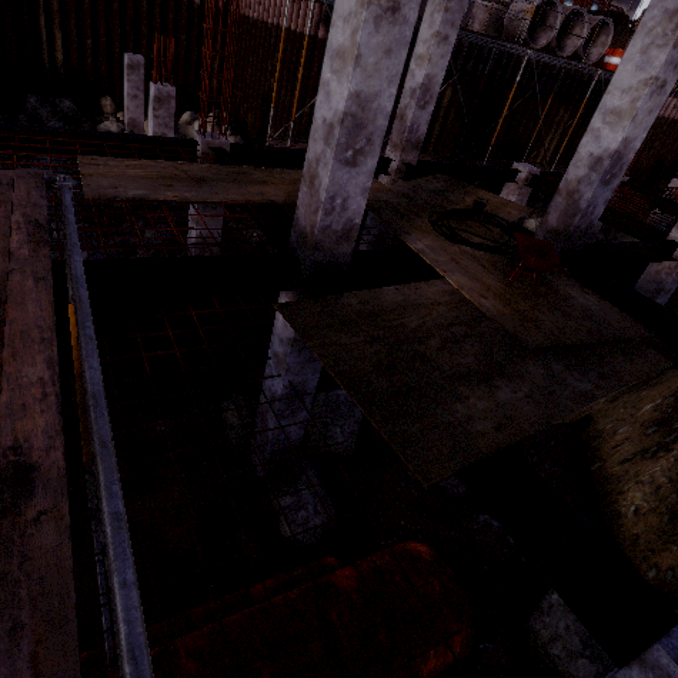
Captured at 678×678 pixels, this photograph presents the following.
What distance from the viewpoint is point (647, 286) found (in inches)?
459

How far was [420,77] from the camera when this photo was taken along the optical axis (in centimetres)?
1033

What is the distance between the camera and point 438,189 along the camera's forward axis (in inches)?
395

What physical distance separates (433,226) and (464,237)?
57 centimetres

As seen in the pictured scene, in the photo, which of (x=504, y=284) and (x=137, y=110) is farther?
(x=137, y=110)

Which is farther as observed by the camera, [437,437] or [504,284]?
[504,284]

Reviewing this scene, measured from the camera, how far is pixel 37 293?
195 centimetres

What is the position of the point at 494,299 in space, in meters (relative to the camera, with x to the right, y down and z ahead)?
(1.99, -0.53, 5.94)

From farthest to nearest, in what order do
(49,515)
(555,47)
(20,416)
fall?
(555,47) → (20,416) → (49,515)

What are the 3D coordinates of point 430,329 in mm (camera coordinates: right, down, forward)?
(1004, -125, 5085)

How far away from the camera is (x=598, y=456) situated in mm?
10262

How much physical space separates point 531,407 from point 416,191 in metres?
6.29

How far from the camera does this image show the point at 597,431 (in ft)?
36.6

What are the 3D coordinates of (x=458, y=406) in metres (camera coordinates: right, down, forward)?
(1.06, 0.58, 4.13)

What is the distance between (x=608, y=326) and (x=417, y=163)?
746 cm

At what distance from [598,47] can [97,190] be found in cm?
2219

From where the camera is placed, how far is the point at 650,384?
444 inches

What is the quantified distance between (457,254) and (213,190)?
3882 millimetres

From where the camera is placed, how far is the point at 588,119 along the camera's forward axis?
20.4 metres

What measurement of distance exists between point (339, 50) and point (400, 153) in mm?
7174

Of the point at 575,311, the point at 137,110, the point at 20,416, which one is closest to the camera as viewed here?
the point at 20,416

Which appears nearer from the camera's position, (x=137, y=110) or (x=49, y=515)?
(x=49, y=515)

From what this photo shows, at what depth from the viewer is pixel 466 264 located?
6.65m
